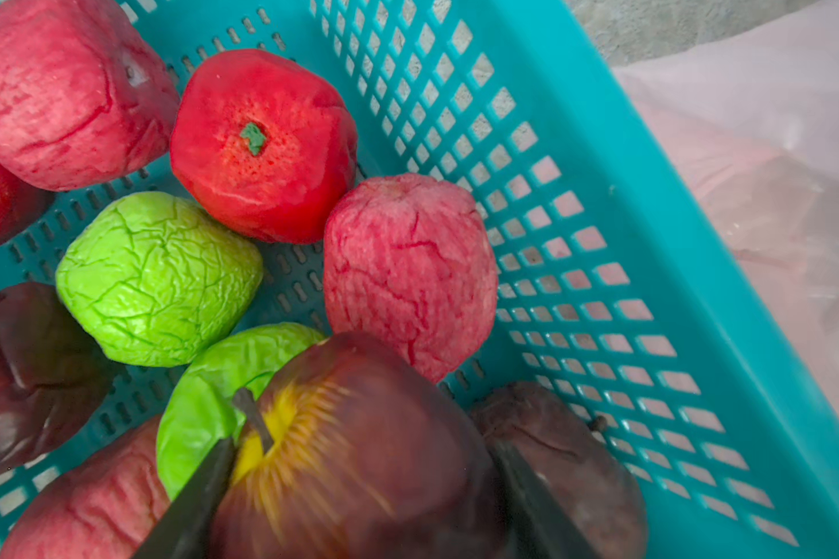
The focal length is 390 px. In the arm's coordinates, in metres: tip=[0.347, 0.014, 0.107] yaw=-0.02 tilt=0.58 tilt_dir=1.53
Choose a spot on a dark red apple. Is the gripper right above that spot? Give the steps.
Dark red apple: at (365, 500)
Going straight down, the gripper lands at: (382, 463)
Gap right in the image ≈ -0.003 m
Gap up in the image ≈ 0.007 m, ignoring height (the point only appears below the landing spot because of the viewpoint)
Image right, in the arm's axes = (cos(yaw), sin(yaw)) = (cos(-0.02), sin(-0.02)) = (1.000, -0.020)
Image up, in the arm's axes = (-sin(yaw), cos(yaw)) = (0.020, 1.000)
Move = gap right × image right + gap up × image up = -0.003 × (1.000, -0.020) + 0.007 × (0.020, 1.000) = (-0.003, 0.007) m
Goal = tip + move = (0.347, 0.014) + (-0.003, 0.007) = (0.344, 0.021) m
Distance to move = √((-0.003)² + 0.007²) = 0.008 m
Lined up (within 0.02 m)? 0.008 < 0.02, so yes
